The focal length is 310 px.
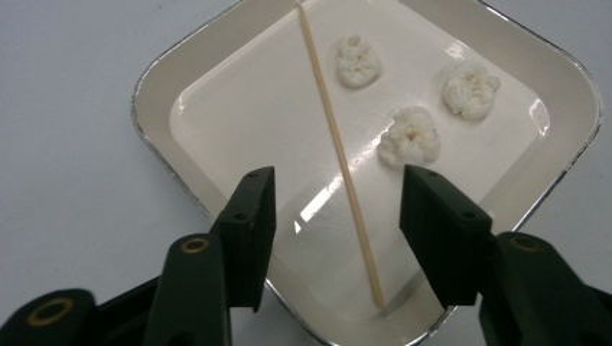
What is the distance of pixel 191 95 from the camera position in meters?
0.150

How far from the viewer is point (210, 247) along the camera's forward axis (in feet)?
0.209

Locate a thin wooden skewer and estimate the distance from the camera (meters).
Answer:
(339, 152), 0.135 meters

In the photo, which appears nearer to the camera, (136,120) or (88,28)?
(136,120)

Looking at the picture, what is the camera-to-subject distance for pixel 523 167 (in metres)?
0.130

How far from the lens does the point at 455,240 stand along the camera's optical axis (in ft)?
0.222

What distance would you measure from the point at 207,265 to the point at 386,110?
0.363 ft

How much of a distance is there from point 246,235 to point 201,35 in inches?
4.49

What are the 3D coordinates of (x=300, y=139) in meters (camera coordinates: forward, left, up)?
(0.140, 0.002, 0.015)

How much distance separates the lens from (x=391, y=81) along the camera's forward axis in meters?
0.148

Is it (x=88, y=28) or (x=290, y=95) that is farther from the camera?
(x=88, y=28)

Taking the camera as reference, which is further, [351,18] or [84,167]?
[351,18]

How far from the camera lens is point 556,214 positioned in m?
0.126

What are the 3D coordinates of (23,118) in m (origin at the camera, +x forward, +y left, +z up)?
(0.151, 0.138, 0.026)

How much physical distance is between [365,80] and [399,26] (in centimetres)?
4.2

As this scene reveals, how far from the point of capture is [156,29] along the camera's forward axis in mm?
169

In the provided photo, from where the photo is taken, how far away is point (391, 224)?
12.4 cm

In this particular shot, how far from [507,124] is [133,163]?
16.8 centimetres
